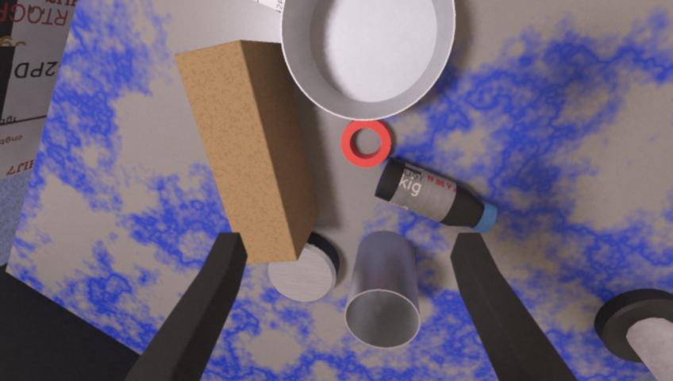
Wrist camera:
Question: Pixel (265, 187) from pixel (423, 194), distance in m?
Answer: 0.148

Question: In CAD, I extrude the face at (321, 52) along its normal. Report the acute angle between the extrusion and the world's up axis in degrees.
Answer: 0

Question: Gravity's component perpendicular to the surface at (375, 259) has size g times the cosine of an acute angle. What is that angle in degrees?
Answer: 90

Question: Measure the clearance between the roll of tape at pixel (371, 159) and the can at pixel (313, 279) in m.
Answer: 0.104

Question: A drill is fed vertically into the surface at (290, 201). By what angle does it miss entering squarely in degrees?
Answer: 90

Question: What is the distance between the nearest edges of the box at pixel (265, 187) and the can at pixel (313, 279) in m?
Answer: 0.017

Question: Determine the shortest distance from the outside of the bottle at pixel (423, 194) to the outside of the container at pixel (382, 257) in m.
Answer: 0.043

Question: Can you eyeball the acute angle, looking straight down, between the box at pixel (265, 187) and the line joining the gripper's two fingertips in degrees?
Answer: 80

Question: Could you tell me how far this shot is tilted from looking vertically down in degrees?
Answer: 24

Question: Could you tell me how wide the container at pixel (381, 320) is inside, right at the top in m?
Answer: 0.066

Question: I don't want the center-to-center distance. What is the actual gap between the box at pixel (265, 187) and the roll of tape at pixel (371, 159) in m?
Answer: 0.043

